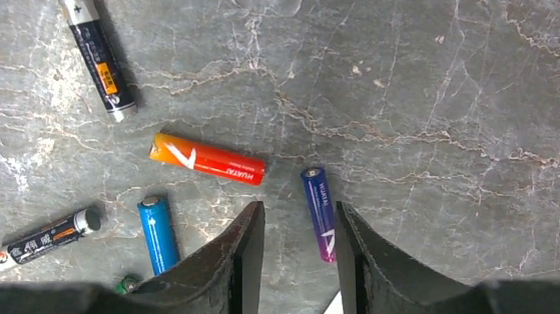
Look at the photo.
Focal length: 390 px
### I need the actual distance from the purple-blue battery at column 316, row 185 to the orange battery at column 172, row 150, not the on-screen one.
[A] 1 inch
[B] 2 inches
B

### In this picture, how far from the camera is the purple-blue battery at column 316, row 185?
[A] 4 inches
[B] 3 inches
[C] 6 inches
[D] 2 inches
C

